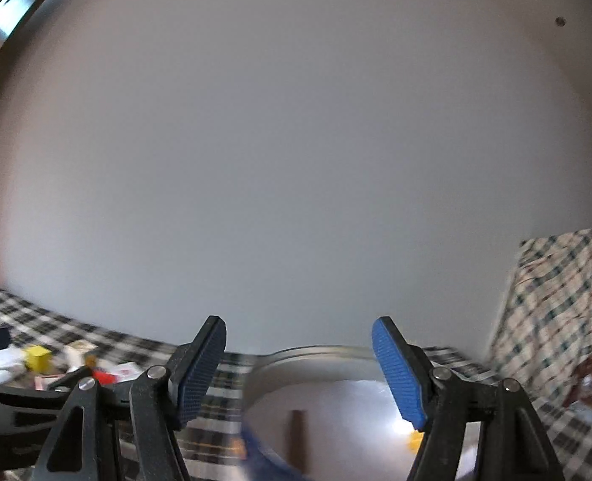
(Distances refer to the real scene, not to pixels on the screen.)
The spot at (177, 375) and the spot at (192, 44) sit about 55.5cm from each other.
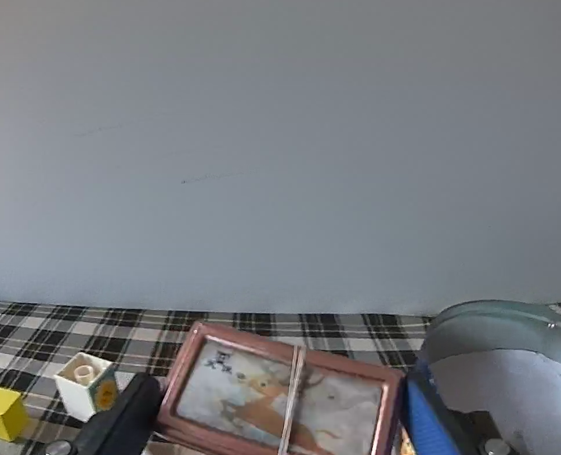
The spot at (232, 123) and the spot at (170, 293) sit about 18.6cm from each other.
